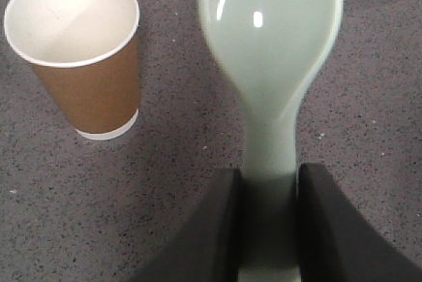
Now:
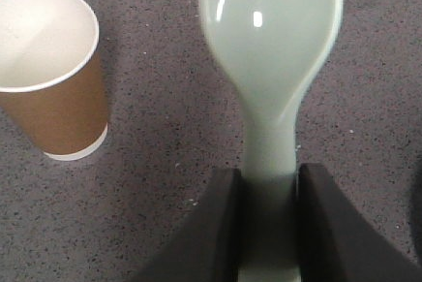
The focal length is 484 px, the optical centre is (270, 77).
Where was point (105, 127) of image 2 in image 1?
[137, 109]
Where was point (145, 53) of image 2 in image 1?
[174, 41]
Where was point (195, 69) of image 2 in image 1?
hidden
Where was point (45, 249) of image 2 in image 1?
[79, 223]
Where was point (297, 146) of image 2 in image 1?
[319, 135]
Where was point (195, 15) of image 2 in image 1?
hidden
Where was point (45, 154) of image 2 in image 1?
[79, 133]
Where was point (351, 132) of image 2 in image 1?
[374, 122]
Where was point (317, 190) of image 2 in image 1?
on the gripper
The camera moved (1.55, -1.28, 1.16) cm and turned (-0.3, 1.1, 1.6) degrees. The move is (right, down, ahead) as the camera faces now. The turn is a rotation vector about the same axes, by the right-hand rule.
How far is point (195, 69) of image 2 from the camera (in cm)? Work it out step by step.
Same point in image 1: hidden, so can't triangulate
Estimated depth ≈ 47.2 cm
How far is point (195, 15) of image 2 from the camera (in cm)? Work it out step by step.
Same point in image 1: hidden, so can't triangulate
Estimated depth ≈ 51.2 cm
